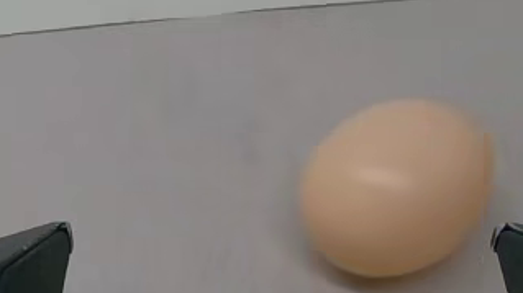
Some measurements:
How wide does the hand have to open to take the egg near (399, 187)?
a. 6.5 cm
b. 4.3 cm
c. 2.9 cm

b

